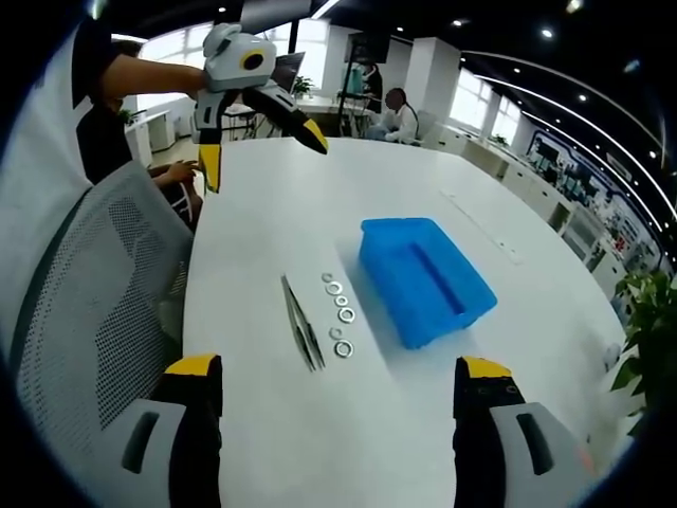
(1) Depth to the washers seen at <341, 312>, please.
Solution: 24 centimeters
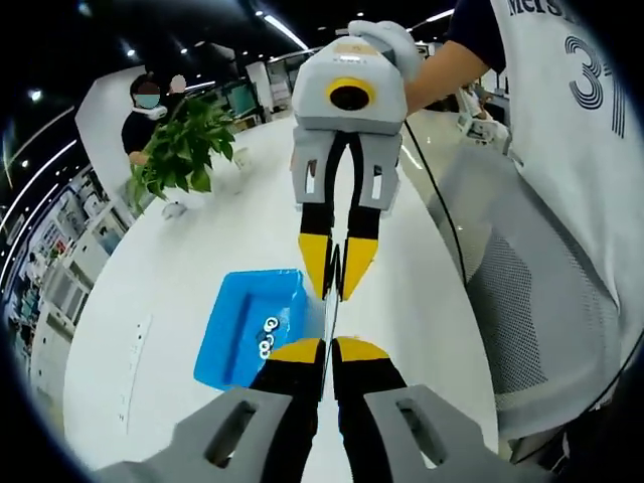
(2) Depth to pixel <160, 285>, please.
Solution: 38 centimeters
